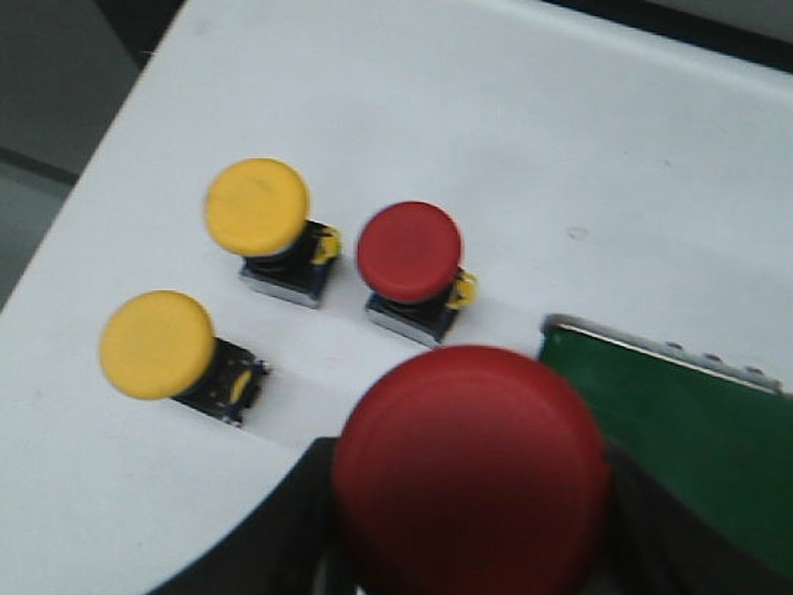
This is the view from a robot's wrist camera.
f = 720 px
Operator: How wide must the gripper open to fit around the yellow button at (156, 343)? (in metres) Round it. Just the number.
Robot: 0.04
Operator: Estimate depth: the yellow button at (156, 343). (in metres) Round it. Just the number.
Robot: 0.25
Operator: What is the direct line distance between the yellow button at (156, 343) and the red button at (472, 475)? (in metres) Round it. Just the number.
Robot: 0.18
